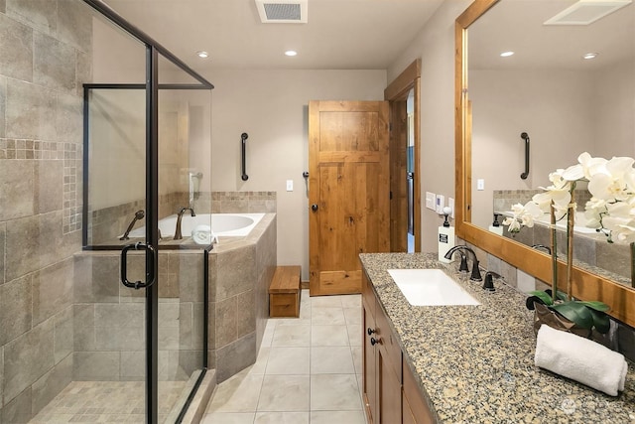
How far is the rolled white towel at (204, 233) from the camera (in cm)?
229.5
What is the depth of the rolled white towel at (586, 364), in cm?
76.9
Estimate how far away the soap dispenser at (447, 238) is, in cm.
188.8
